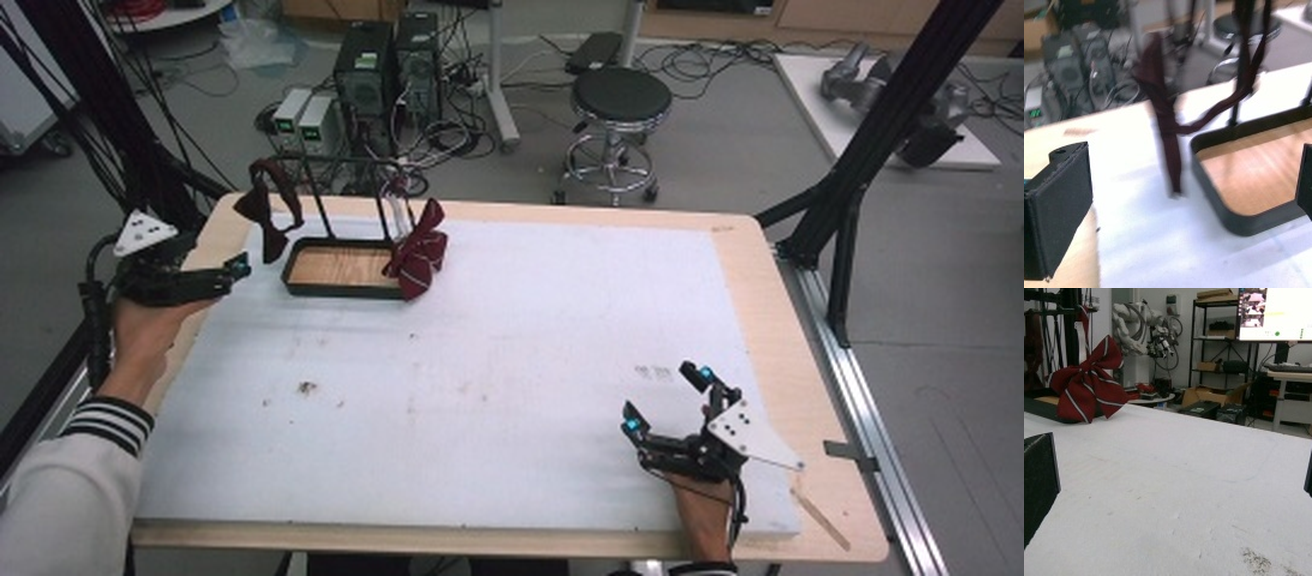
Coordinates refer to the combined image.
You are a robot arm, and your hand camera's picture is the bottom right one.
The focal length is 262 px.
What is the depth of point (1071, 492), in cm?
24.4
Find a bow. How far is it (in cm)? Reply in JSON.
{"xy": [1088, 388], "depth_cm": 44.1}
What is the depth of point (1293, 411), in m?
1.732
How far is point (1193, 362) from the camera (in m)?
3.468
